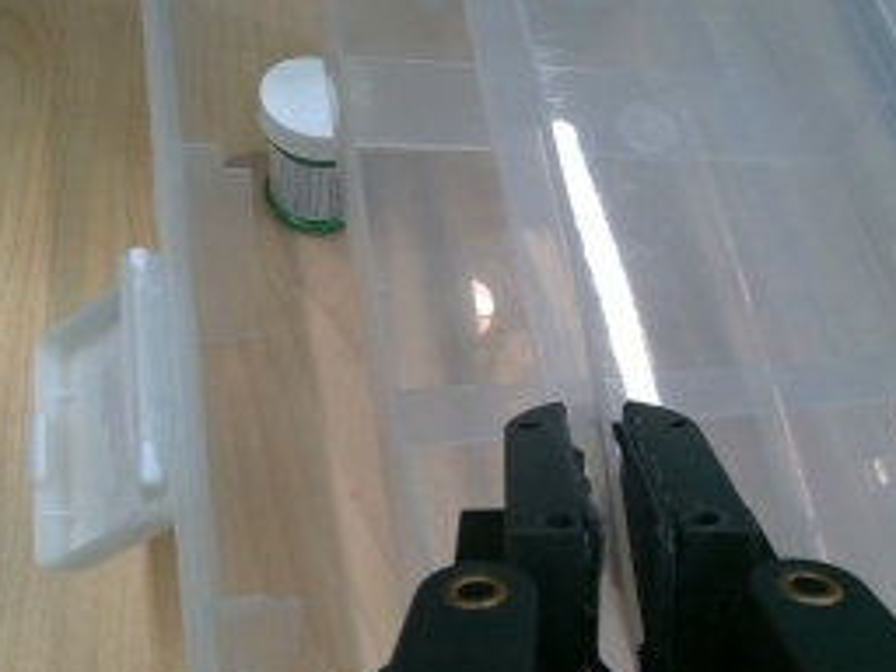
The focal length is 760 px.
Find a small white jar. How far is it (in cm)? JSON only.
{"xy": [302, 187], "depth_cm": 29.9}
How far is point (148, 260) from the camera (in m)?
0.187
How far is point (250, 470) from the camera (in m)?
0.269
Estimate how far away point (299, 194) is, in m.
0.303
